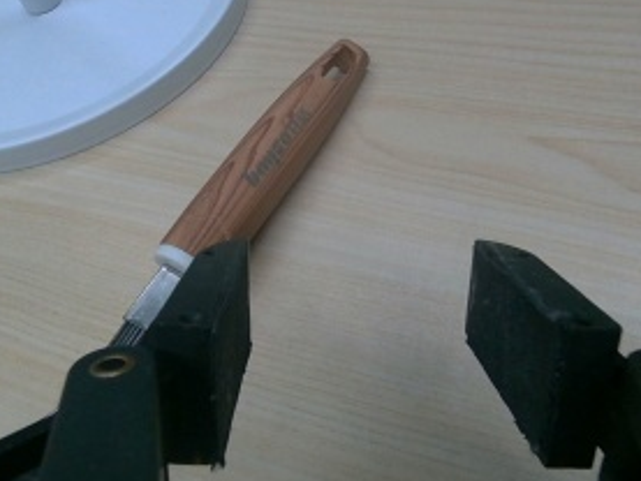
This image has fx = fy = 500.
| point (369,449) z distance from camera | 5.3 inches. |
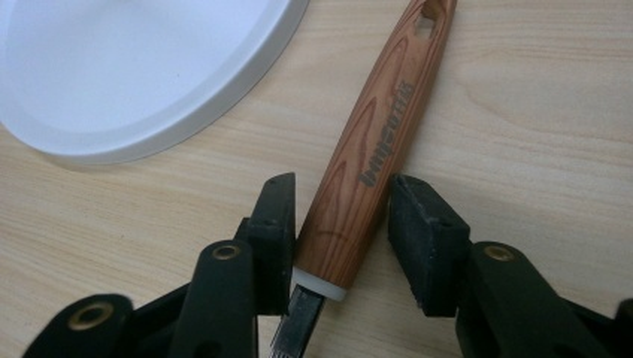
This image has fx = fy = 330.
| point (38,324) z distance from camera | 5.8 inches. |
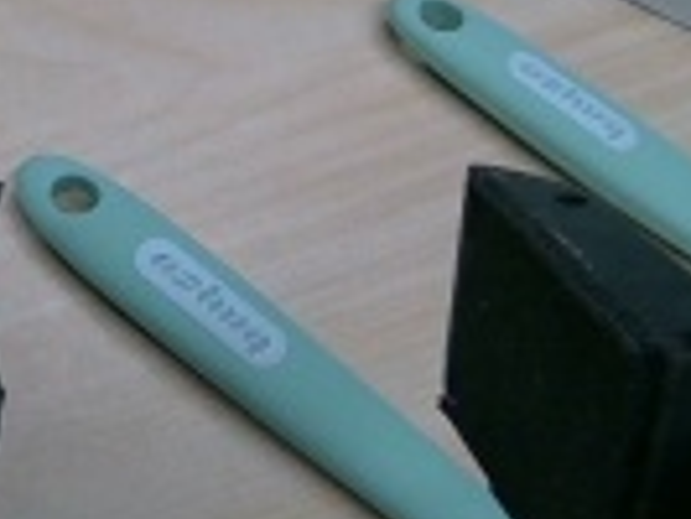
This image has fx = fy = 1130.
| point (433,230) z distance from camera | 7.2 inches. |
